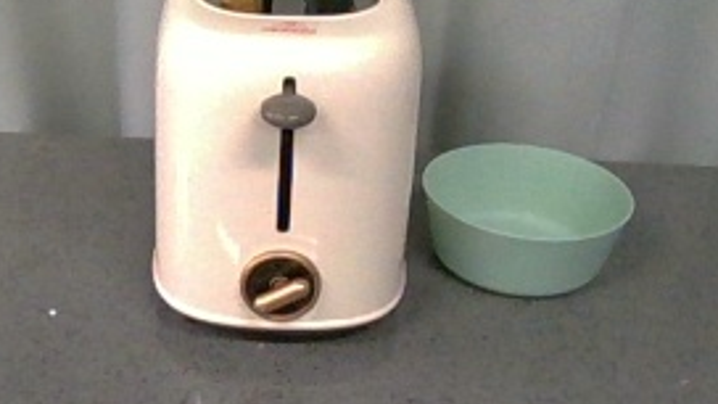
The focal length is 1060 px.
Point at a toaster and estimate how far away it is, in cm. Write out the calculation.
Pixel: (286, 106)
Edges: (156, 128), (414, 132)
Apparent size = sqrt((414 - 156)^2 + (132 - 128)^2) = 258 px
Real size: about 12.2 cm
Depth = focal length * real size / apparent size = 1060 * 12.2 / 258 = 50.1 cm
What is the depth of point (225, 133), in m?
0.482
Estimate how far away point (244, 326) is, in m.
0.535
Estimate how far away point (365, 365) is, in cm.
53.6
